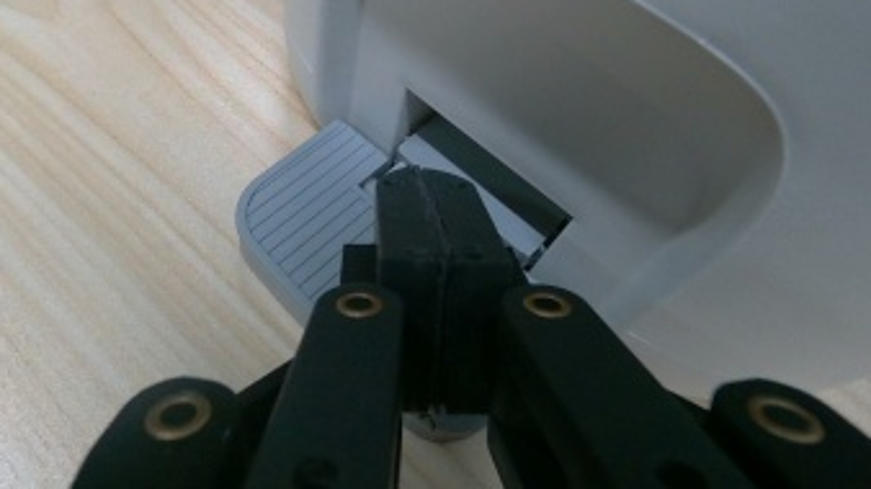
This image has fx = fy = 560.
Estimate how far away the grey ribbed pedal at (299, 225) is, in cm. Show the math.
True span ~ 3.7 cm
Edges: (258, 274), (369, 145)
Apparent span = sqrt((369 - 258)**2 + (274 - 145)**2) = 170 px
Depth = focal length * true span / apparent span = 560 * 3.7 / 170 = 12.2 cm
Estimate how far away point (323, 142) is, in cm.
12.3
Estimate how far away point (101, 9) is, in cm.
15.9
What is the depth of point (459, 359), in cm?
7.8
